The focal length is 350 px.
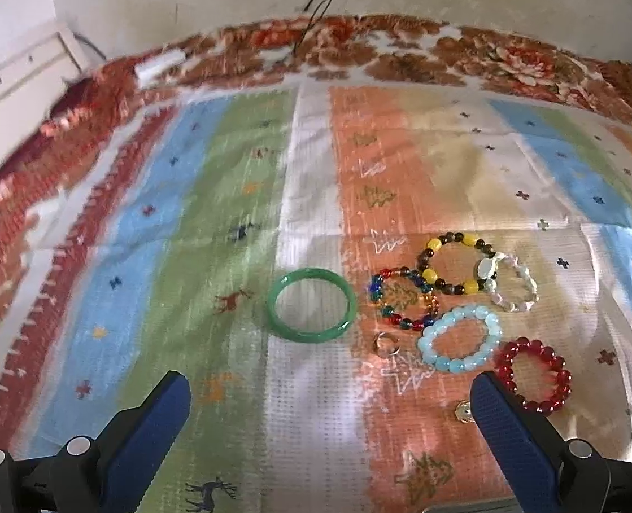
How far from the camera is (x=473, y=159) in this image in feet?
1.437

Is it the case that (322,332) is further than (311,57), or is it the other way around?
(311,57)

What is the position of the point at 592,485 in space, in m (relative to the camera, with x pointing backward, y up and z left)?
(-0.043, -0.047, -0.058)

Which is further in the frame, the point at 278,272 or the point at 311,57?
the point at 311,57

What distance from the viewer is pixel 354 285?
306 millimetres

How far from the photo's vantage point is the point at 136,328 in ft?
0.919

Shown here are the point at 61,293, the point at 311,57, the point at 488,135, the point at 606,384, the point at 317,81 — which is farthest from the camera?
the point at 311,57

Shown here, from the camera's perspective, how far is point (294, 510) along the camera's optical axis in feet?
0.573

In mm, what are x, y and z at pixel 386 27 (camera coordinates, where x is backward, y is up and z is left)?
(-796, 637, -186)

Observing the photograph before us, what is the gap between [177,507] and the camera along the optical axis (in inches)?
6.79

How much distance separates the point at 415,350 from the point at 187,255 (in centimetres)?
23.8

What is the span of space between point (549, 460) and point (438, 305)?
23.7cm

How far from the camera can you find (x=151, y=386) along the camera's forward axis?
9.44 inches

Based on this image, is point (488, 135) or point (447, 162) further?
point (488, 135)

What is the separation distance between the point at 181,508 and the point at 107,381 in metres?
0.128

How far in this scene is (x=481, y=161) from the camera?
436 millimetres

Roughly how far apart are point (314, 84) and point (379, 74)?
6.31 inches

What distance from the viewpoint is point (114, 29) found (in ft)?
2.652

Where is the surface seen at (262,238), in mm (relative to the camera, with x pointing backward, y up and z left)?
(-348, 18, 54)

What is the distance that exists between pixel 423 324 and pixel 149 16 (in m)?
1.142

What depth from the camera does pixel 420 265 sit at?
316 mm

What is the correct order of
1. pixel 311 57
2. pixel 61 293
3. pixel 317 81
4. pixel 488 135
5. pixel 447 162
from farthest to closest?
pixel 311 57
pixel 317 81
pixel 488 135
pixel 447 162
pixel 61 293

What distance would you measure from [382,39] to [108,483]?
99.1 centimetres
